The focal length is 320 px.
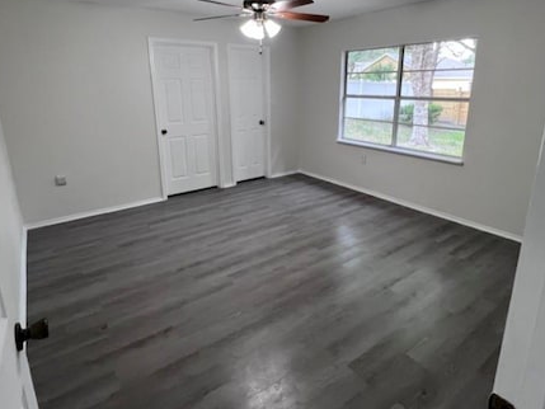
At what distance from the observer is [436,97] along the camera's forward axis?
11.8 ft

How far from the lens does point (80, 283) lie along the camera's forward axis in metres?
2.68

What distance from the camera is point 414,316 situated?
7.53ft

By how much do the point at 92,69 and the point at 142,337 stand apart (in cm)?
296

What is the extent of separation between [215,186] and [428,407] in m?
3.80

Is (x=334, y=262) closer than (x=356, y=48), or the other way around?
(x=334, y=262)

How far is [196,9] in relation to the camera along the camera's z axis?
3.65m

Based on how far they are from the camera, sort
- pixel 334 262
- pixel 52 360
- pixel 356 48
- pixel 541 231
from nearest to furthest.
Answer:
pixel 541 231 → pixel 52 360 → pixel 334 262 → pixel 356 48

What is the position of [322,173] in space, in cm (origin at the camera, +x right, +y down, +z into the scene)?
(81, -55, 528)

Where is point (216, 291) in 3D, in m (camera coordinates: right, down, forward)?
(-0.43, 0.64, 2.57)

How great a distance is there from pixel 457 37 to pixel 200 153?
342 cm

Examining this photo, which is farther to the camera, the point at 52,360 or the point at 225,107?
the point at 225,107

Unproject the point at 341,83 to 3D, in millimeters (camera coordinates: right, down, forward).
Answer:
(997, -1790, 4530)

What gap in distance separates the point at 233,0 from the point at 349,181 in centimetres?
288

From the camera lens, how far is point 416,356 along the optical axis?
2001 millimetres

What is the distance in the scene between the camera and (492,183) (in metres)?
3.31

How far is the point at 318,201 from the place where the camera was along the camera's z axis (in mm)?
4335

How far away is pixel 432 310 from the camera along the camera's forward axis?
2.35 metres

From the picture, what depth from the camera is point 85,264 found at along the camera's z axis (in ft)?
9.66

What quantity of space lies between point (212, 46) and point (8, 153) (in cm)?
265

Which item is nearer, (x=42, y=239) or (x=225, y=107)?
(x=42, y=239)

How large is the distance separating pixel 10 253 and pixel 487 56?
4365mm

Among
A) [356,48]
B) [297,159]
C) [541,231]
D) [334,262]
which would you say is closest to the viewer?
[541,231]
